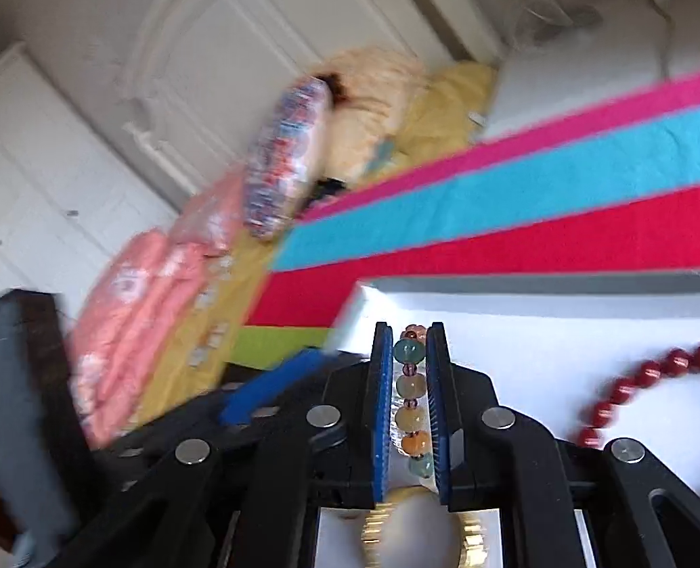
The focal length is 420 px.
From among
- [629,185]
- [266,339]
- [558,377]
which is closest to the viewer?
[558,377]

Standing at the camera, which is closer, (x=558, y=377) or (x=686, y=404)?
(x=686, y=404)

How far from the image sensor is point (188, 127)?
1485 mm

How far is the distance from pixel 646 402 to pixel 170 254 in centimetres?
129.9

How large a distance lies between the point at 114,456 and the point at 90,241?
2177mm

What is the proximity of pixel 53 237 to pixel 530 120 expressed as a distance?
7.174ft

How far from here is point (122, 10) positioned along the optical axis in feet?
3.691

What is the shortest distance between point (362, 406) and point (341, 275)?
26.5cm

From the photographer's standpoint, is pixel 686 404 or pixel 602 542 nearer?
pixel 602 542

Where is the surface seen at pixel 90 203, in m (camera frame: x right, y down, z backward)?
(-1.407, -0.379, -1.900)

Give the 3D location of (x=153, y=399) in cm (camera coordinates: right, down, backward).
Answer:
(-52.1, 31.1, -98.8)

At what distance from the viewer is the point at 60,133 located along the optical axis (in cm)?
176.2

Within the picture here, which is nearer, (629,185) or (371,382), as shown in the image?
(371,382)

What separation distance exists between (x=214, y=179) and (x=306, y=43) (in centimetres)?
89.8

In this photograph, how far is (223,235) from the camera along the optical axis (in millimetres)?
1247

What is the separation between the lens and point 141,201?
6.916 ft

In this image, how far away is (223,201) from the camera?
51.21 inches

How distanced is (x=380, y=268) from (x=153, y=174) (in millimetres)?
2073

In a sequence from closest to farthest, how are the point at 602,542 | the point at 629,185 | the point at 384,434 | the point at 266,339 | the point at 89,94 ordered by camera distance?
the point at 602,542, the point at 384,434, the point at 629,185, the point at 266,339, the point at 89,94

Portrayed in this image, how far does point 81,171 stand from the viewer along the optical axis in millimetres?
1860

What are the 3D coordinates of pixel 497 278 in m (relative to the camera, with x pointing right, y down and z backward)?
(0.068, -0.002, -0.185)

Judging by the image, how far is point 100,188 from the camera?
194.3 centimetres

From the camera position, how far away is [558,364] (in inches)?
6.53
